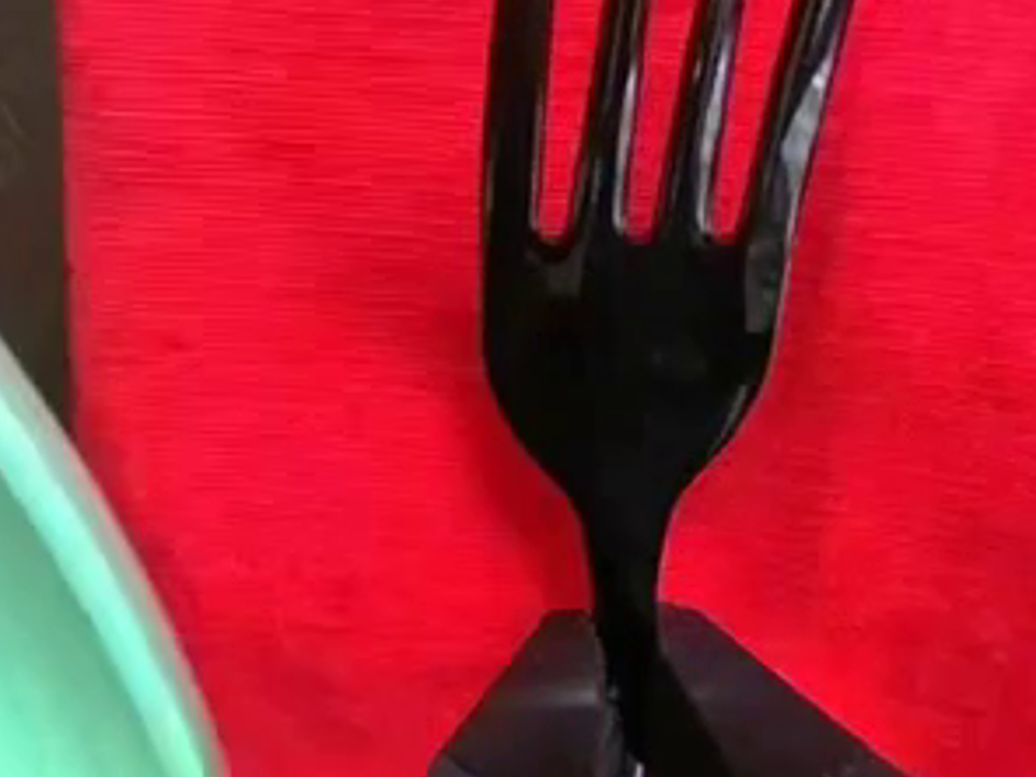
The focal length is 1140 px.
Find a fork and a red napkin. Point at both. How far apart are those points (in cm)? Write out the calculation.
Fork: at (628, 320), depth ≈ 9.5 cm
Red napkin: at (967, 526), depth ≈ 10.4 cm
Difference in the image plane ≈ 3.7 cm
Depth difference = 10.4 - 9.5 = 0.9 cm
Total distance = √(difference in the image plane² + depth difference²) = √(3.7² + 0.9²) = 3.8 cm
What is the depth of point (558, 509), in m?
0.107
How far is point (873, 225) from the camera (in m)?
0.096
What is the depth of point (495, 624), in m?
0.112
